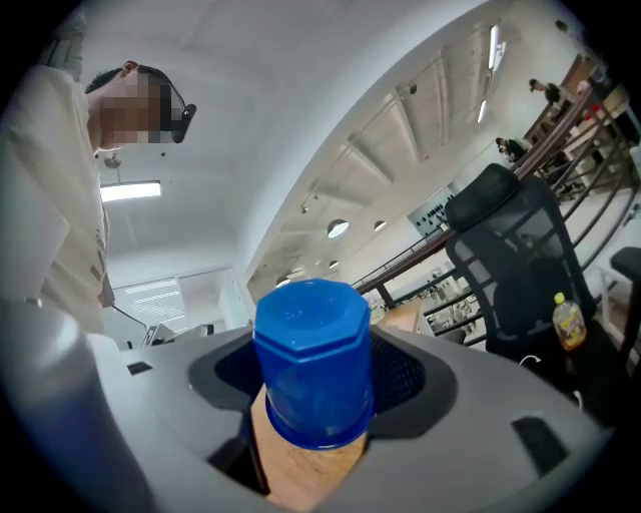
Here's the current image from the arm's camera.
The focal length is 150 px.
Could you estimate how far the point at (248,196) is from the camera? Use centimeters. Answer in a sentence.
The camera is separated from the point at (248,196) by 215.6 centimeters.
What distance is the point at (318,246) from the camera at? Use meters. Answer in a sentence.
From the lens, the point at (318,246) is about 7.132 meters away.
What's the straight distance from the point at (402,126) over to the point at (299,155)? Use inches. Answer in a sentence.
The distance of the point at (402,126) from the point at (299,155) is about 151.7 inches.
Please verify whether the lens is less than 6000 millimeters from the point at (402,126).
Yep.
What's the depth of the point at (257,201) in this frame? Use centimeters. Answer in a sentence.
Measured from the camera, the point at (257,201) is 198.5 centimeters away.
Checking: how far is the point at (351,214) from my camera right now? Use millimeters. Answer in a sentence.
The distance between the lens and the point at (351,214) is 6046 millimeters.
